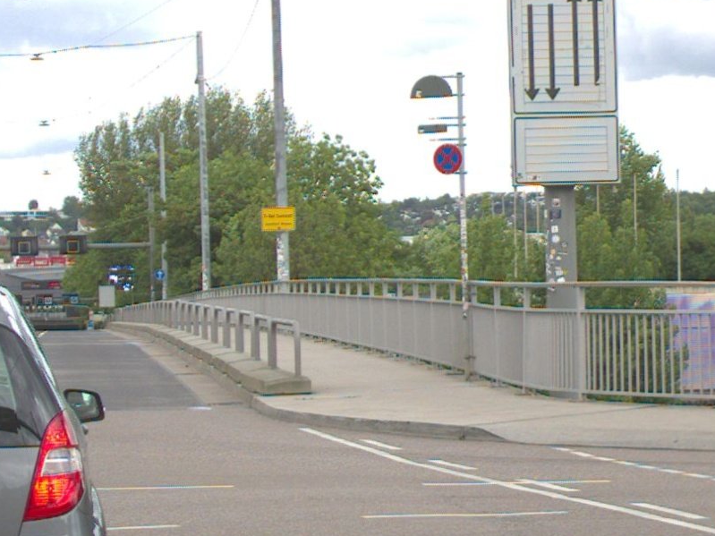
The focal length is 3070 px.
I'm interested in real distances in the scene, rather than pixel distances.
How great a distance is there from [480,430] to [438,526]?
10.9 meters

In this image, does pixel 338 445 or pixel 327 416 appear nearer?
pixel 338 445

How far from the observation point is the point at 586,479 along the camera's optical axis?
24.8 meters

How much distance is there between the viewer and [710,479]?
81.7ft

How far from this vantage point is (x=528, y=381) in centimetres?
3821

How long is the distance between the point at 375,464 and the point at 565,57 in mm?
9771

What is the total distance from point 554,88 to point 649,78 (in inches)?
112

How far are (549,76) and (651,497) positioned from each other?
44.3 feet

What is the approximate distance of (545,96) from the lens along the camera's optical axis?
35451 mm

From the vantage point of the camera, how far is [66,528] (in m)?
10.7

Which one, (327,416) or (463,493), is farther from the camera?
(327,416)

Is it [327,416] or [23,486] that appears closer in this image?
[23,486]

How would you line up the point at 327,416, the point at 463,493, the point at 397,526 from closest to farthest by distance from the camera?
the point at 397,526 < the point at 463,493 < the point at 327,416

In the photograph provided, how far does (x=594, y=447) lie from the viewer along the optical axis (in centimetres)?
2927

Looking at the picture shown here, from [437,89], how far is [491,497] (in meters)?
13.5

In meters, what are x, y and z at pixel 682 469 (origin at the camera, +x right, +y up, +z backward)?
(2.77, -1.71, -26.11)

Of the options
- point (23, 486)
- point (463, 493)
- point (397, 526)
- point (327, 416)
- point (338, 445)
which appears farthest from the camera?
point (327, 416)

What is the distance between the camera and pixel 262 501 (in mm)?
22175

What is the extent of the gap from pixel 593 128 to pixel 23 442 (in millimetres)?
25137

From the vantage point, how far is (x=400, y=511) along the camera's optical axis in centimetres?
2114

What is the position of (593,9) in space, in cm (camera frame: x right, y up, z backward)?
(273, 296, -3544)

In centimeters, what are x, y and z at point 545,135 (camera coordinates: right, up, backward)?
(216, 151, -3544)

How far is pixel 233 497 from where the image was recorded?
2261 cm
